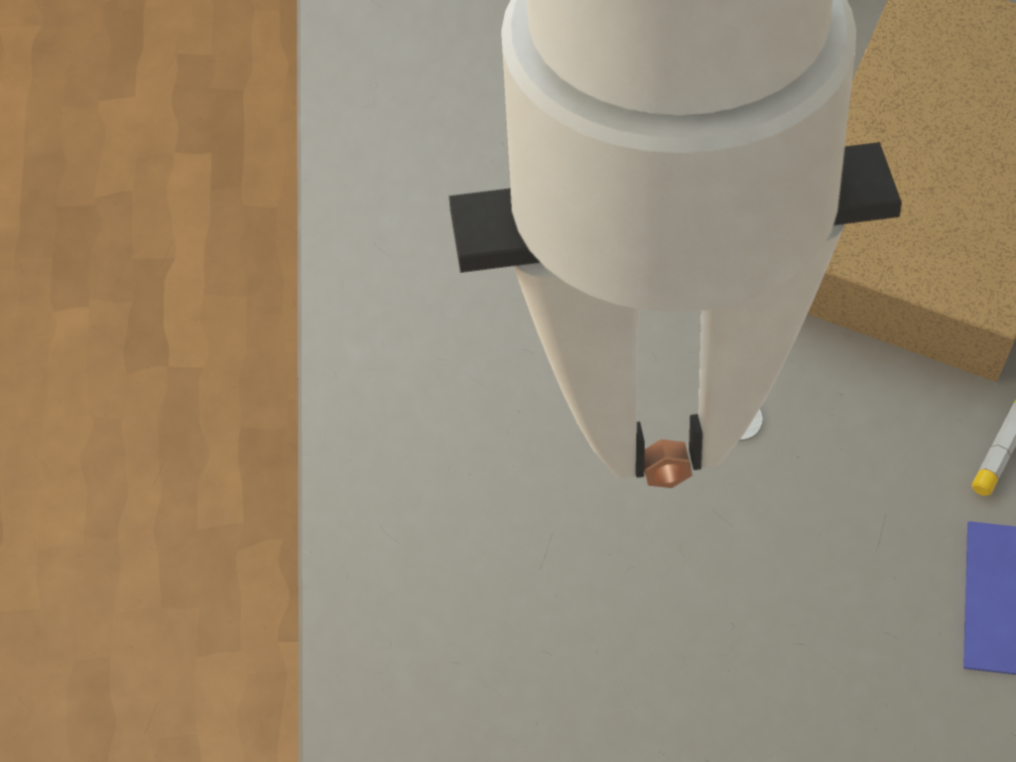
**Question:** What's the depth to the nut at (667, 463)?
**Answer:** 56.2 centimeters.

**Question:** How far is it from the nut at (667, 463) over to the point at (799, 359)?
**Answer:** 40.1 centimeters.

**Question:** Say how far the point at (858, 89) is from the point at (684, 438).
**Answer:** 19.1 centimeters.

**Question:** Please tell me the depth of the point at (858, 89) as seen from the camera.
**Answer:** 97.1 centimeters.

**Question:** I want to know how far the point at (757, 323) is from the point at (685, 714).
**Answer:** 39.6 centimeters.

**Question:** What depth would a depth sensor at the camera report for the point at (685, 714)?
**Answer:** 87.2 centimeters.

**Question:** Depth reading at the point at (799, 359)?
**Answer:** 95.1 centimeters.

**Question:** the camera and the point at (757, 323) more than 20 centimeters apart? Reply YES or NO.
**Answer:** YES.

